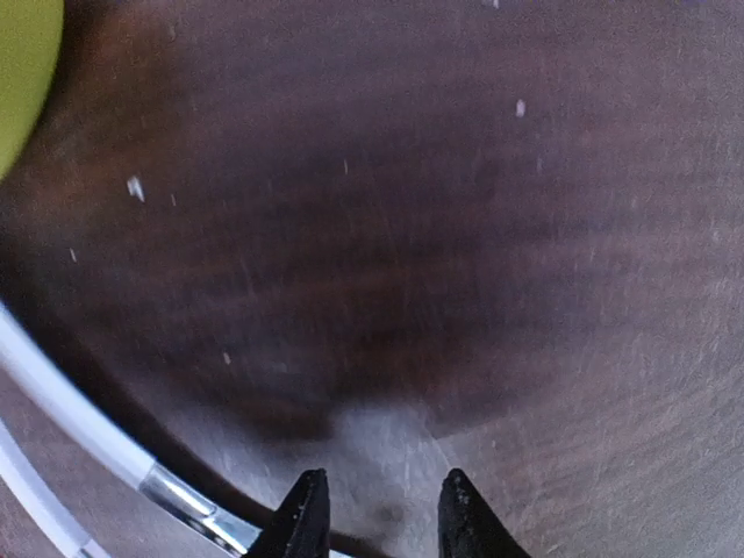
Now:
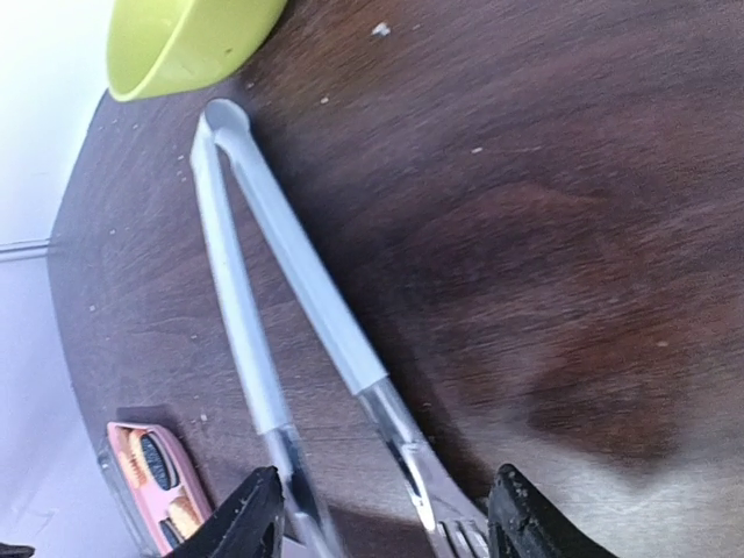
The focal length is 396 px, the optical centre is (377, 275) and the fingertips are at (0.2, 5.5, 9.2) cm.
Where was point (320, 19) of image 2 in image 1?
[73, 146]
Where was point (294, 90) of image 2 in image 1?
[42, 227]
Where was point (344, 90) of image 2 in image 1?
[95, 253]
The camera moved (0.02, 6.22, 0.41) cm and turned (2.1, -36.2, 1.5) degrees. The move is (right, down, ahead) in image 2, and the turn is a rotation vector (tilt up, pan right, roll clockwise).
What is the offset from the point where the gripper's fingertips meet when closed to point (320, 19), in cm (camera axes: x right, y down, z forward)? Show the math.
In image 1: (73, 146)
Lens distortion: too large to triangulate
Depth by eye ≈ 12.7 cm
Right of the camera ≈ -2.2 cm
Down from the camera ≈ -9.7 cm
From the fingertips = (right, down, depth) - fingertips = (-2.2, -9.7, 12.7) - (0.2, 5.5, 9.2) = (-2.4, -15.2, 3.5) cm
Between the fingers? no
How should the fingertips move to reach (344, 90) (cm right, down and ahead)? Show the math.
In image 1: (95, 253)
Lens distortion: significant, but it mostly cancels in the depth
Corrected for the turn = (95, 253) rotated by (-2.1, 36.2, -1.5) degrees = (382, 274)
Parallax in y = 274 - 90 = 184 px
Pixels from centre = 274 - 275 = -1 px
Depth = (focal length · move down - pixels from centre · move ahead) / parallax = (396 · 6.22 - (-1) · 0.41) / 184 = (2463.12 - (-0.41)) / 184 = 2463.53 / 184 = 13.4 cm
Right of the camera ≈ -1.2 cm
Down from the camera ≈ -6.8 cm
From the fingertips = (right, down, depth) - fingertips = (-1.2, -6.8, 13.4) - (0.2, 5.5, 9.2) = (-1.4, -12.3, 4.2) cm
Between the fingers? no
